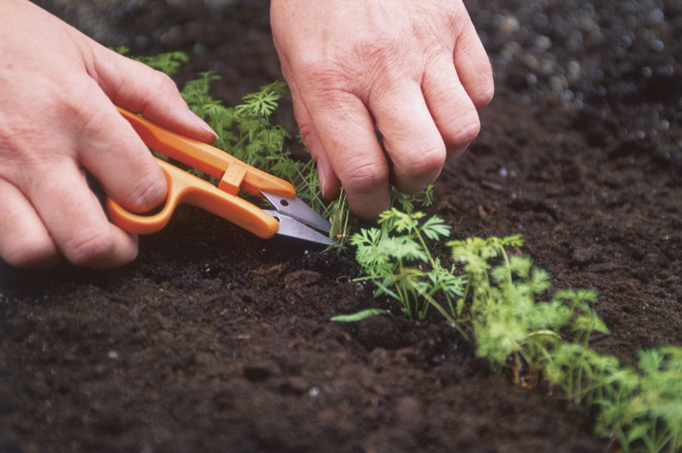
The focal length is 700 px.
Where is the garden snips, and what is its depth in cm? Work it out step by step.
Location: (219, 195)
Endpoints: (119, 112), (330, 227)
Apparent size = √((330 − 119)² + (227 − 112)²) = 240 px
Actual size ≈ 11.2 cm
Depth = focal length × actual size ÷ apparent size = 700 × 11.2 ÷ 240 = 32.7 cm
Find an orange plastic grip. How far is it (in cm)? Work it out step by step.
Location: (207, 158)
Endpoints: (116, 107), (293, 196)
Apparent size = √((293 − 116)² + (196 − 107)²) = 198 px
Actual size ≈ 9.3 cm
Depth = focal length × actual size ÷ apparent size = 700 × 9.3 ÷ 198 = 32.9 cm
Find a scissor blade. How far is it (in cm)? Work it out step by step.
Location: (299, 229)
Endpoints: (263, 211), (335, 244)
Apparent size = √((335 − 263)² + (244 − 211)²) = 79 px
Actual size ≈ 3.7 cm
Depth = focal length × actual size ÷ apparent size = 700 × 3.7 ÷ 79 = 32.8 cm
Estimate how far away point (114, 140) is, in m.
0.294
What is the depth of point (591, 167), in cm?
43.6
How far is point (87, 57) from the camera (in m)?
0.315
